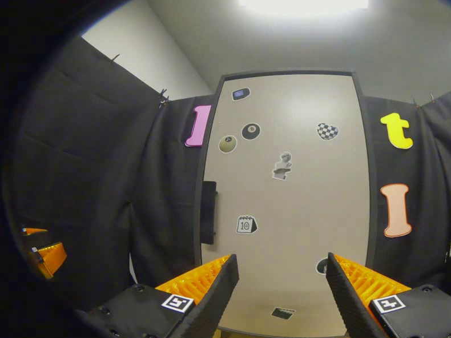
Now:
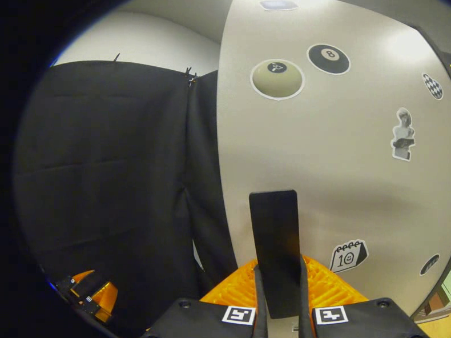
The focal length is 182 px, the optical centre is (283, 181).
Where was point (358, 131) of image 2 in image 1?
[249, 164]
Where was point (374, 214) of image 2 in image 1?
[252, 203]
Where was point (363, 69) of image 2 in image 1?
[262, 135]
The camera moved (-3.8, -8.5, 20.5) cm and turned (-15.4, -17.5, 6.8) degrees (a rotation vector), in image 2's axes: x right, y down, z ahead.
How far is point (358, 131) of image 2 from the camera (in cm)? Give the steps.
In image 1: (249, 164)
Lens distortion: too large to triangulate
Depth ≈ 15.2 cm
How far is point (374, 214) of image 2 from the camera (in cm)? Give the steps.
In image 1: (252, 203)
Lens distortion: too large to triangulate
Depth ≈ 15.8 cm
